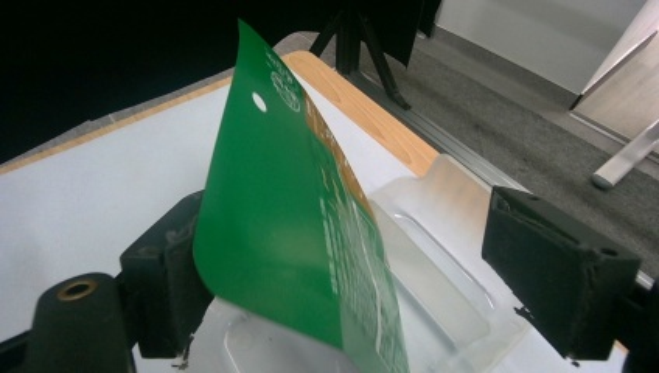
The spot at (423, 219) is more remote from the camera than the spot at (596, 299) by 10.4in.
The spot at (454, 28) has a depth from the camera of 66.3in.
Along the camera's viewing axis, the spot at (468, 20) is 62.9in out.
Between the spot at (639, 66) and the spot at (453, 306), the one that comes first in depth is the spot at (453, 306).
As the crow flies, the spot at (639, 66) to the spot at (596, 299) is 87.9in.
